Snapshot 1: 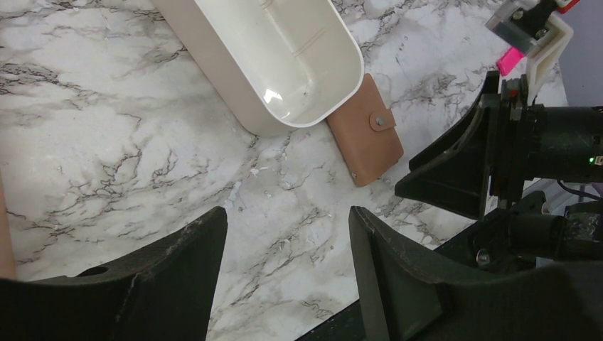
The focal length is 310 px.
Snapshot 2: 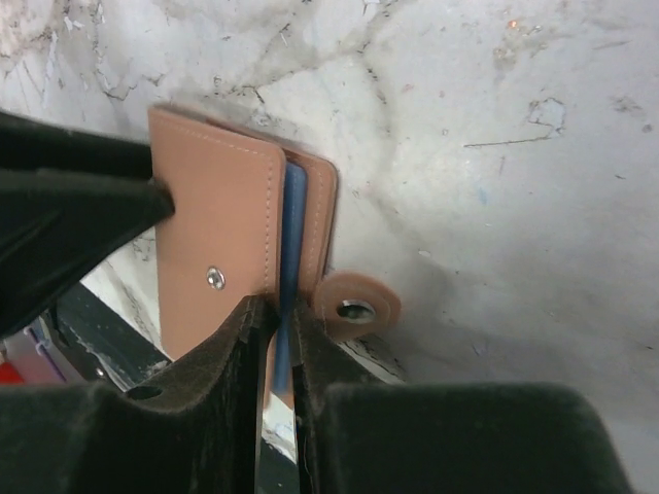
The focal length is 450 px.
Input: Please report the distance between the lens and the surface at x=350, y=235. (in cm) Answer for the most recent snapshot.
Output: Roughly 13cm from the viewpoint.
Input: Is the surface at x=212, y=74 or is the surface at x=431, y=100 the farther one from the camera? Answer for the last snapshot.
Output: Farther: the surface at x=212, y=74
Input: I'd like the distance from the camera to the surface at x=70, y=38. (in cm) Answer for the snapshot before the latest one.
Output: Estimated at 24cm.
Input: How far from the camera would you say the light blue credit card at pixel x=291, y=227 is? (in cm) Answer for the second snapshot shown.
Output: 14cm.
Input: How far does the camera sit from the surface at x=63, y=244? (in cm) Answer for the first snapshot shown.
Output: It's roughly 23cm from the lens.
